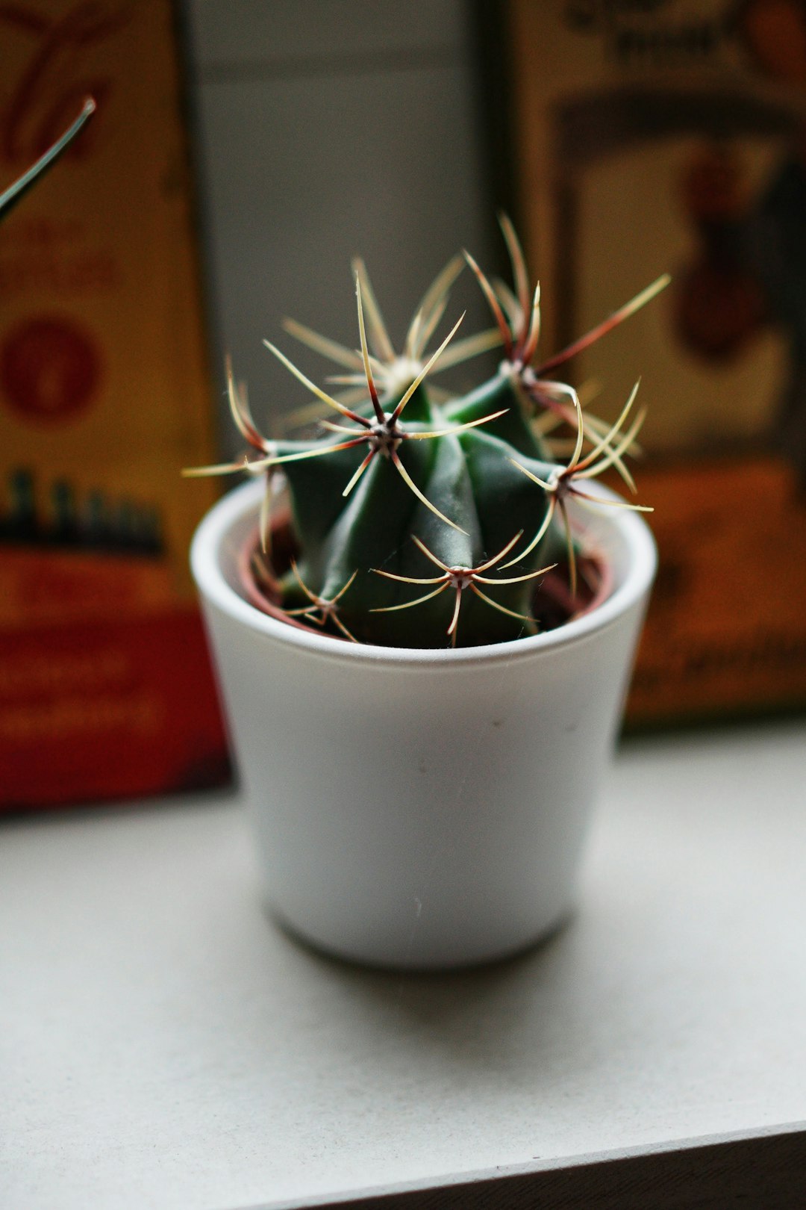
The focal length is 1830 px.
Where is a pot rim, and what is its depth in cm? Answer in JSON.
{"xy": [447, 655], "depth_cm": 25.9}
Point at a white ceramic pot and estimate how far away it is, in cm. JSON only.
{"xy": [419, 762], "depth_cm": 26.6}
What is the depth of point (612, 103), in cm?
33.7
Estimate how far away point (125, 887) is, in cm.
31.8
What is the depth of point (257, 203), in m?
0.342
